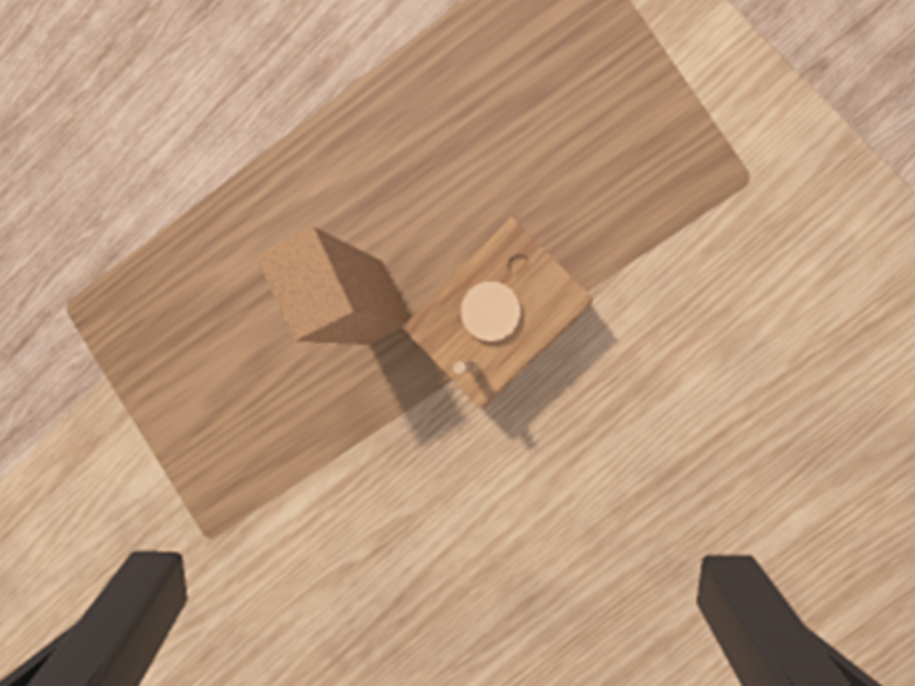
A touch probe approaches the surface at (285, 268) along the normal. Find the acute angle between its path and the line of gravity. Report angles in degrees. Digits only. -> 0
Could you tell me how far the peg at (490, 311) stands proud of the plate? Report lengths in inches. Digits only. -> 0.4
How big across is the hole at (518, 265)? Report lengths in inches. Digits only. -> 0.6
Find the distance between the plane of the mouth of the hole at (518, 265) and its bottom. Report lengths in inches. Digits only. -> 0.2
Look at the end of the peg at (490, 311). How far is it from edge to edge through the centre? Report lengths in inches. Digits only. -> 1.5
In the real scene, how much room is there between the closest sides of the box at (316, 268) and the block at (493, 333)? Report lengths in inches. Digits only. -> 0.3
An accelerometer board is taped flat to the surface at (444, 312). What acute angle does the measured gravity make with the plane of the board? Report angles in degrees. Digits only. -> 90
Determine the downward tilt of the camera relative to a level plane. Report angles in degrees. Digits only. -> 81
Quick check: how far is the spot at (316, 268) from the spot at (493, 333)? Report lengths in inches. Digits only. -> 5.1
